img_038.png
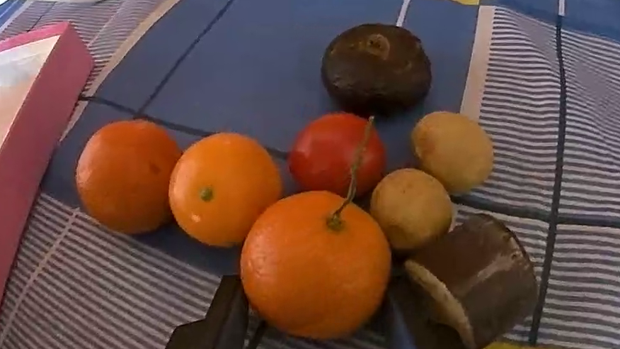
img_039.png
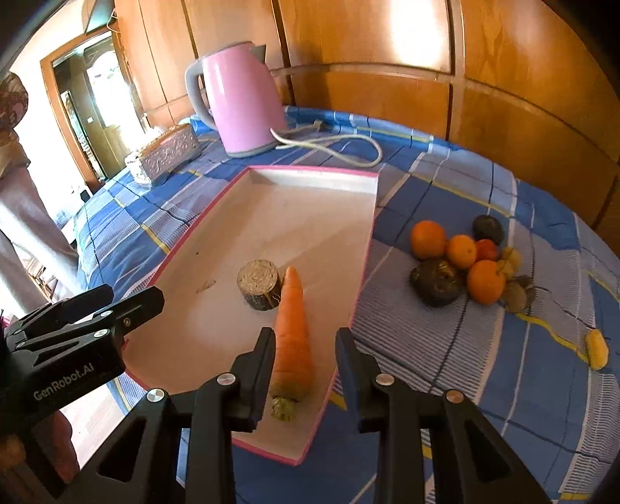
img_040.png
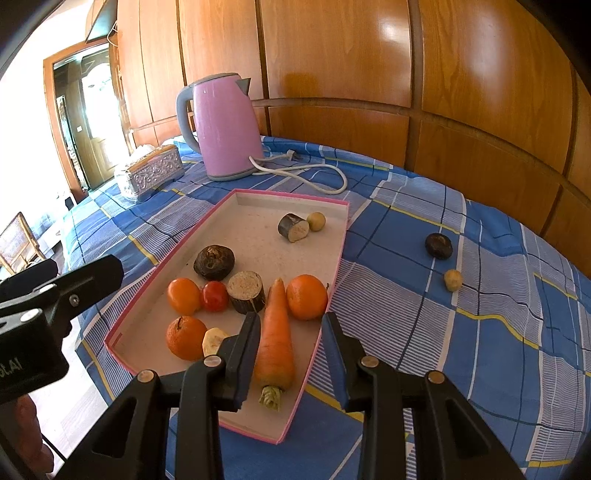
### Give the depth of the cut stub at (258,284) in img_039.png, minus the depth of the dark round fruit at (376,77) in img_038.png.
1.3 inches

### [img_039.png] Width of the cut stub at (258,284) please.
1.3 inches

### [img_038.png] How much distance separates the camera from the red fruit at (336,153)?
5.3 inches

